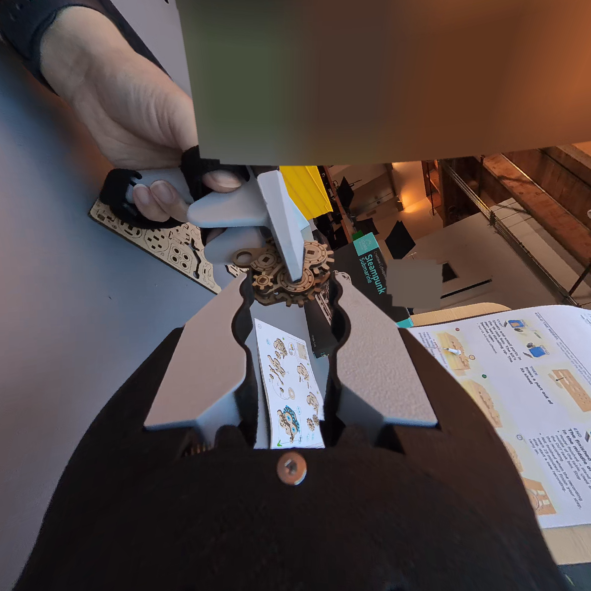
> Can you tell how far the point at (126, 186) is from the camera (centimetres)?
17.1 cm, roughly.
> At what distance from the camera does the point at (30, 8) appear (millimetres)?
Estimated at 142 mm.
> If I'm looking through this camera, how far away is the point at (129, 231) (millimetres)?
205 mm or so.
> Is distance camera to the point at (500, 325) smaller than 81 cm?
yes
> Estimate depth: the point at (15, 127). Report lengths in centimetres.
16.2 cm or so.
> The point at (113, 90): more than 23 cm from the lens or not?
no
